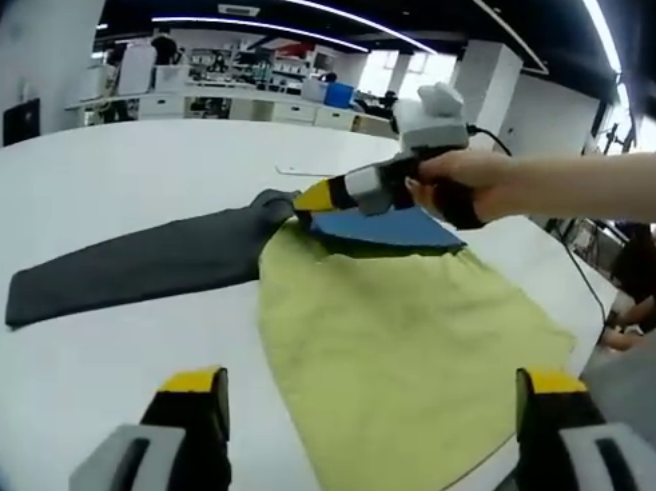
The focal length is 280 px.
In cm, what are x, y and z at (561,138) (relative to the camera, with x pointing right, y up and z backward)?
(379.4, 186.8, -322.4)

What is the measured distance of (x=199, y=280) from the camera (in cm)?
25.0

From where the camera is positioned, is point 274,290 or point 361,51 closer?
point 274,290

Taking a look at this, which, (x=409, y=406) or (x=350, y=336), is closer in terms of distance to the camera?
(x=409, y=406)

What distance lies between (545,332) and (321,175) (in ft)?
1.638

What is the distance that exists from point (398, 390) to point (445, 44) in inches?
242.38

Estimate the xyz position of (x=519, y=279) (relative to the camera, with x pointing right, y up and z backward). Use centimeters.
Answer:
(30.8, -5.5, -37.9)

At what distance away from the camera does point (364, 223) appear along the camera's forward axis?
40.7cm

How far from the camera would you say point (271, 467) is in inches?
5.02

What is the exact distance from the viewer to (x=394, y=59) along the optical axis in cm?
550.1

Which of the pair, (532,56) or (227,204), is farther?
(532,56)

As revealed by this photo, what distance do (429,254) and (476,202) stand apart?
0.161m

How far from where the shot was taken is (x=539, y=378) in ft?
0.252

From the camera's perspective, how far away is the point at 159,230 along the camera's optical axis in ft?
0.986

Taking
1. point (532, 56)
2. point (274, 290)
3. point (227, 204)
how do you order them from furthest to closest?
1. point (532, 56)
2. point (227, 204)
3. point (274, 290)

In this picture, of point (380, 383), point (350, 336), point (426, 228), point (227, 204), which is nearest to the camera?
point (380, 383)

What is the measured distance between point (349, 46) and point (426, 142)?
7.281m

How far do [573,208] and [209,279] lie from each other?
337mm

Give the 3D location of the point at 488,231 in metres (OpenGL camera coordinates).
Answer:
(0.339, 0.032, -0.530)

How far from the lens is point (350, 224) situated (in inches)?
15.51

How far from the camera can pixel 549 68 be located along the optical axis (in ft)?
9.945

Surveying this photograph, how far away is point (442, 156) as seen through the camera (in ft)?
0.754

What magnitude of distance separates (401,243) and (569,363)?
0.284 metres
